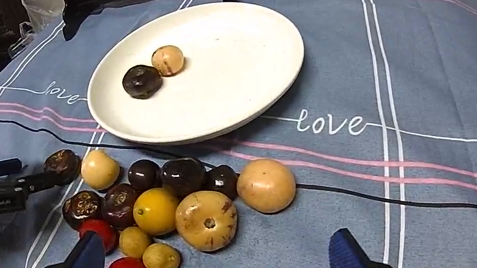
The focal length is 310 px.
**Question:** What gripper opening do I need for the pale fruit at <167, 60>? Answer in cm.
**Answer:** About 3.7 cm.

**Question:** Q: distance between the pale fruit at <167, 60> and the rough dark brown fruit at <61, 166>? Answer in cm.
**Answer:** I'd say 17.2 cm.

**Question:** For this image, determine the depth of the dark purple fruit at <142, 81>. Answer in cm.
**Answer:** Around 33.9 cm.

**Question:** Out of the pale fruit at <167, 60> and the white oval plate, which one is the farther away?
**Answer:** The farther one is the pale fruit.

